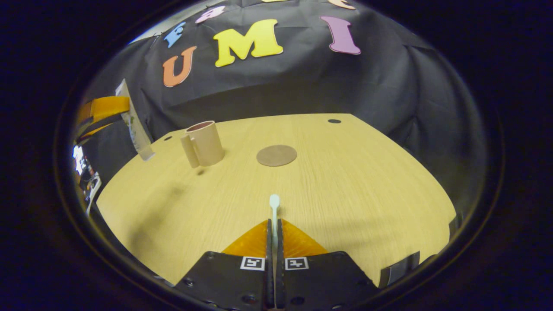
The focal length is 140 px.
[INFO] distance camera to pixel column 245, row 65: 496mm.
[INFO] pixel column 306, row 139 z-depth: 389mm.
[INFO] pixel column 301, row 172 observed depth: 256mm.
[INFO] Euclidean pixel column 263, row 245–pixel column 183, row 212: 176mm.
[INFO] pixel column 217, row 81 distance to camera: 550mm.
